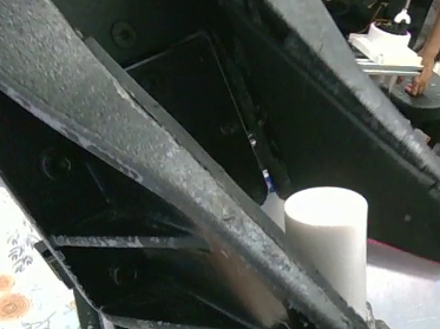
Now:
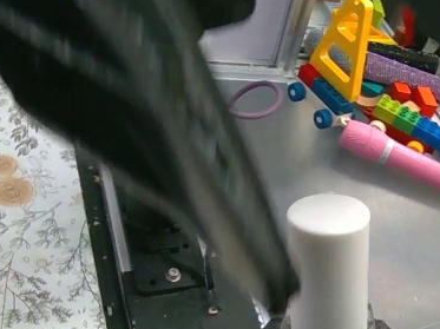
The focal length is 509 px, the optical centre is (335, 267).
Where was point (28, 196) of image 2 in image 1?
[25, 309]
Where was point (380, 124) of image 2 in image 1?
hidden
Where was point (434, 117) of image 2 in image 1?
hidden
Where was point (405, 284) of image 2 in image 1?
out of view
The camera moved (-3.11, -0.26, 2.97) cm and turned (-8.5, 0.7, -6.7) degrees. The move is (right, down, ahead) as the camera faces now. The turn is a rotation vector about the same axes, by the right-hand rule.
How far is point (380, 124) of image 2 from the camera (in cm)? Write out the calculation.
Same point in image 1: hidden, so can't triangulate
Depth ≈ 74.1 cm
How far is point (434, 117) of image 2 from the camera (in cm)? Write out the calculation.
Same point in image 1: hidden, so can't triangulate
Depth ≈ 86.5 cm
